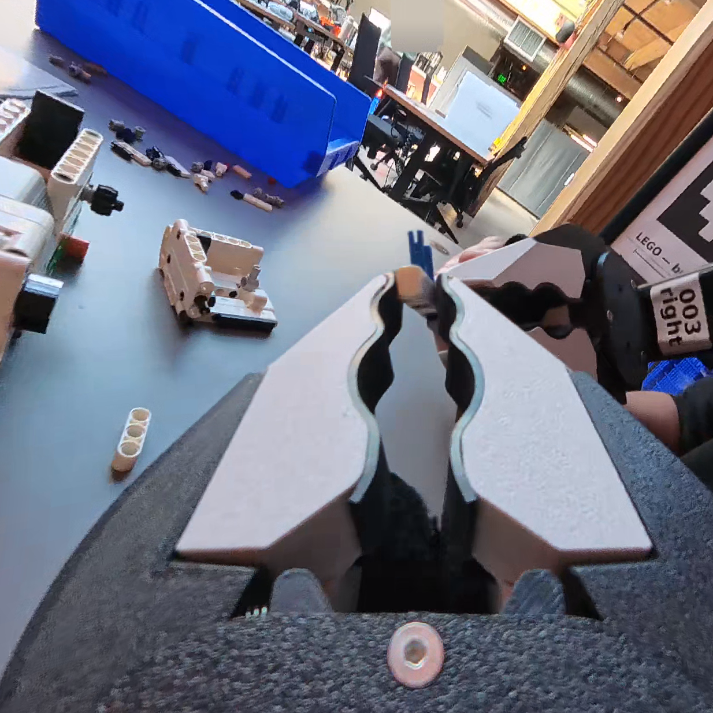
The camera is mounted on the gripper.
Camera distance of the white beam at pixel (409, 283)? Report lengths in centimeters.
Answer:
About 12.3 cm
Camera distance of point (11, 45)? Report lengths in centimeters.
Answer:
About 40.4 cm
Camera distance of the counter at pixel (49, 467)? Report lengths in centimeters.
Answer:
About 17.1 cm
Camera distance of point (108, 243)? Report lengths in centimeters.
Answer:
About 27.3 cm
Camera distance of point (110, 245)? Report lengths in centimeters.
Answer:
About 27.3 cm
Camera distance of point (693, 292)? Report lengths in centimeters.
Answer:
About 21.4 cm
